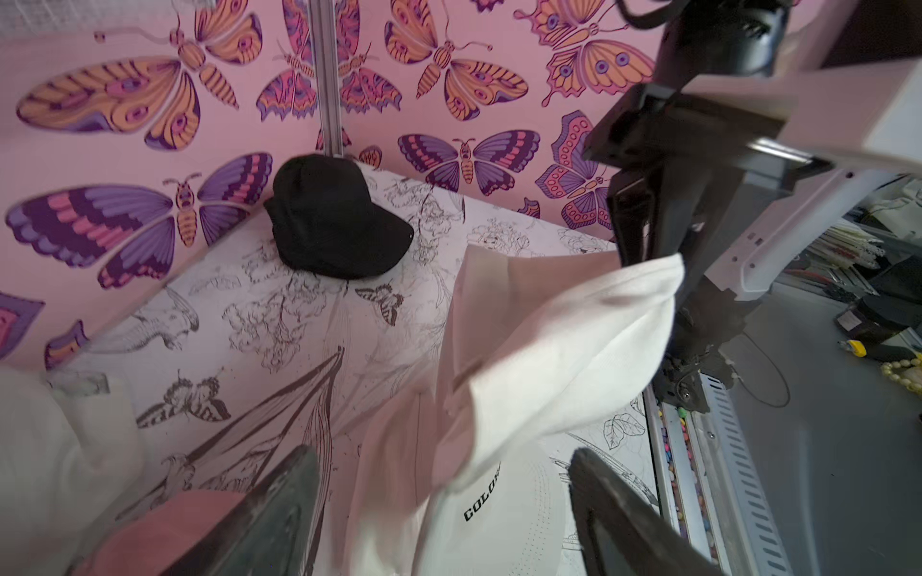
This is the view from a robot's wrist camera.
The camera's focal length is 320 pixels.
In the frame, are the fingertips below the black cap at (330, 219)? yes
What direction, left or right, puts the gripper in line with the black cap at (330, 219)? left
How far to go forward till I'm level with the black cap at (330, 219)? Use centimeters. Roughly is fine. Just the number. 41
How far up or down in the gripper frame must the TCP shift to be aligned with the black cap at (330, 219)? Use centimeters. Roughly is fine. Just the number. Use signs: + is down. 5
